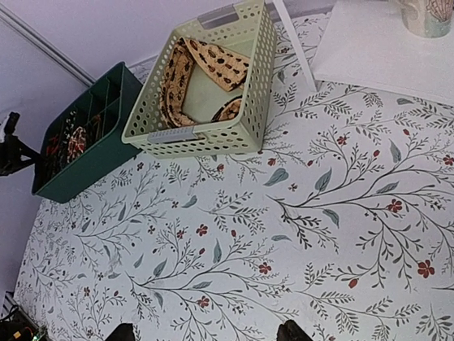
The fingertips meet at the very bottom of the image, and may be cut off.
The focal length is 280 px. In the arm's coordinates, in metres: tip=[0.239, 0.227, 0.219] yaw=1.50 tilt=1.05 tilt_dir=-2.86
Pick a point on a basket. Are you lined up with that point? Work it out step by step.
Basket: pixel (148, 137)
Where the gripper would land if lowered straight down: (312, 326)
Error right in the image ≈ -0.159 m
Error up in the image ≈ 0.252 m
Image right, in the arm's axes = (cos(yaw), sin(yaw)) = (cos(1.50), sin(1.50)) = (0.071, 0.997)
Image up, in the arm's axes = (-sin(yaw), cos(yaw)) = (-0.997, 0.071)
Move = error right · image right + error up · image up = -0.159 · (0.071, 0.997) + 0.252 · (-0.997, 0.071) = (-0.263, -0.141) m
Target = tip + move = (0.239, 0.227) + (-0.263, -0.141) = (-0.024, 0.086) m
Length of the move = √((-0.263)² + (-0.141)²) = 0.298 m
Lined up (within 0.02 m)? 0.298 ≥ 0.02, so no
